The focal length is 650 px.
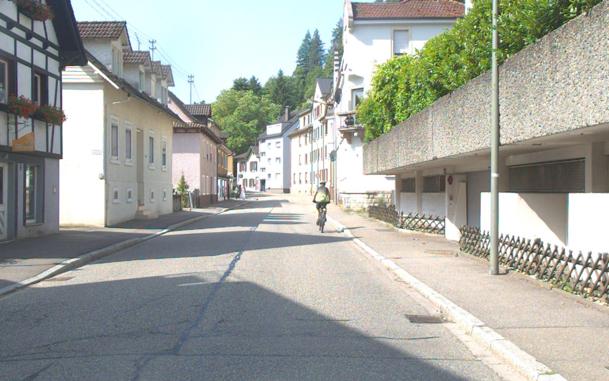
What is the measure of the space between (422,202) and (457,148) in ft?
40.0

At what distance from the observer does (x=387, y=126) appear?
81.2 ft

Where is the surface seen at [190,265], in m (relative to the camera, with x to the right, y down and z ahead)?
(-2.27, 1.43, 13.06)

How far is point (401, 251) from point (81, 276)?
7.23m

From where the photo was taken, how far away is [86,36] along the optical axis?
25365 mm

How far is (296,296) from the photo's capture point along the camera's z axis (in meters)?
9.41

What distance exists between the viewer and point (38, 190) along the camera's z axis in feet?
63.8

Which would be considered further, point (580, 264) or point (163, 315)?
point (580, 264)

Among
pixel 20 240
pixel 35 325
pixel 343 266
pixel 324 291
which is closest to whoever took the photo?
pixel 35 325

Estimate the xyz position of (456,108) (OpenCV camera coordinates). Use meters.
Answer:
(3.23, -1.65, 13.89)

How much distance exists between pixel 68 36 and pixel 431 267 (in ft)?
46.9

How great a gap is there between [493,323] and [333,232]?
15.7 metres

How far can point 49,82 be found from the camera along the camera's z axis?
19.9 metres

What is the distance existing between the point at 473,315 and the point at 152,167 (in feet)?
87.6

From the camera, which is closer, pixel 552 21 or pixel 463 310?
pixel 463 310

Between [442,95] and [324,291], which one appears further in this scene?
[442,95]

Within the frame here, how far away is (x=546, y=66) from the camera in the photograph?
9114 millimetres

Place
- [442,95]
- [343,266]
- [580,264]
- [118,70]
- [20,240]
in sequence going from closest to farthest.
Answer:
[580,264]
[343,266]
[442,95]
[20,240]
[118,70]

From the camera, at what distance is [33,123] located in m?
18.7

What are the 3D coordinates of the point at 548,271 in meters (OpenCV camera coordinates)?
(3.63, 1.15, 9.82)

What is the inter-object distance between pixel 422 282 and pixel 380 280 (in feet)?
2.74

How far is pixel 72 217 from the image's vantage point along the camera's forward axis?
24608 mm

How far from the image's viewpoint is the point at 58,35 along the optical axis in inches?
807
